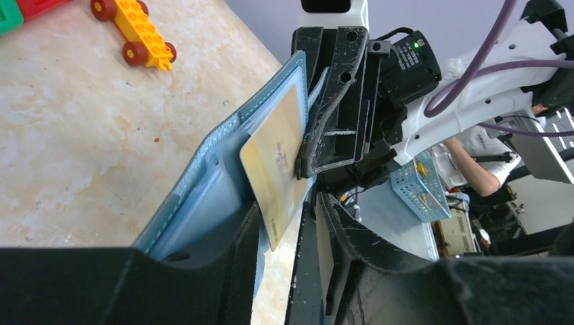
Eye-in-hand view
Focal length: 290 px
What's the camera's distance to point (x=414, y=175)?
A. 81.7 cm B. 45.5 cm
A
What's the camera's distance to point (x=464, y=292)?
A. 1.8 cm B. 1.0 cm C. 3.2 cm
C
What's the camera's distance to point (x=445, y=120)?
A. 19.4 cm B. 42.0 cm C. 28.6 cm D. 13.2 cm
B
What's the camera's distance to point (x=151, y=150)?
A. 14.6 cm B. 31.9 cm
B
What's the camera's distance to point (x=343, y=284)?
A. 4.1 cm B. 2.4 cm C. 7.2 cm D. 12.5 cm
C
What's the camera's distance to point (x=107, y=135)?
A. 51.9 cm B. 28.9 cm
B
